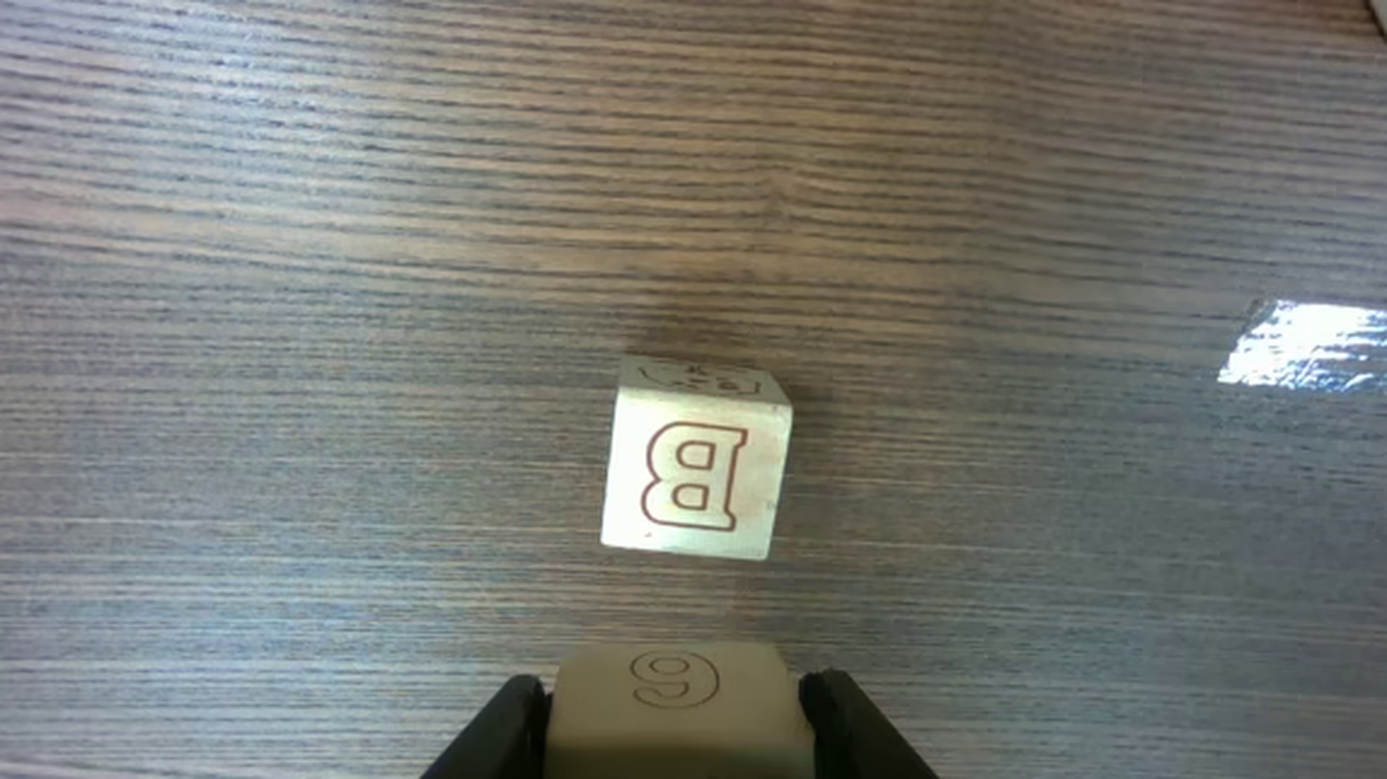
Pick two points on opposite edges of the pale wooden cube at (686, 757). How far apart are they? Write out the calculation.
True span ~ 2.7 cm
Endpoints: (548, 757), (812, 757)
Span in the image = 812 - 548 = 264 px
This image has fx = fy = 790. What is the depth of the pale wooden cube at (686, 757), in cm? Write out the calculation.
Depth = focal length * true span / span in the image = 790 * 2.7 / 264 = 8.1 cm
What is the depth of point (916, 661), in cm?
18.4
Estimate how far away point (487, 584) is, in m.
0.174
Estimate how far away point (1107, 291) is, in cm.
15.9
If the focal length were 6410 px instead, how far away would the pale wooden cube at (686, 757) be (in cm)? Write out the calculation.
Depth = focal length * true span / span in the image = 6410 * 2.7 / 264 = 65.6 cm
